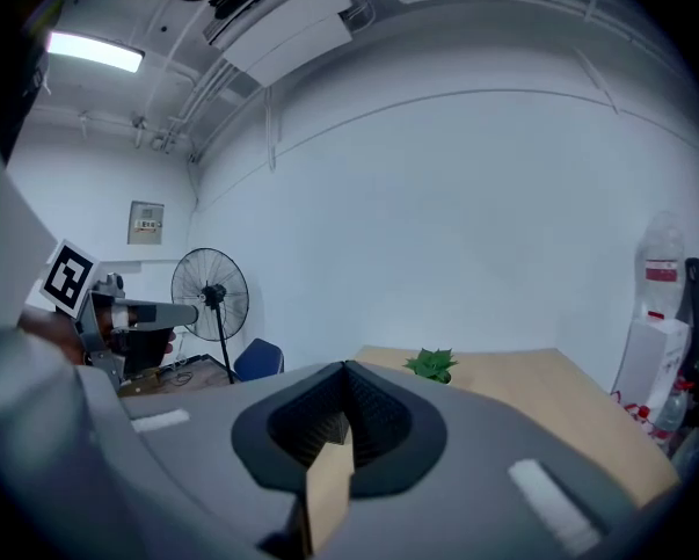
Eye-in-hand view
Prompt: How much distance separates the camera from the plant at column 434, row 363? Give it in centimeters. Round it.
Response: 49

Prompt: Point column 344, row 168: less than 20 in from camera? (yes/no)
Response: No.

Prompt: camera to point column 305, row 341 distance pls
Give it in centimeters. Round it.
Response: 118

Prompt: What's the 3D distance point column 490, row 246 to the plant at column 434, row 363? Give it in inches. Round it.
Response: 24

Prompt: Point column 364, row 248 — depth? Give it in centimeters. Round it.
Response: 95

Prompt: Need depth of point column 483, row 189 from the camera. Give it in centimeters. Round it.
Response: 67

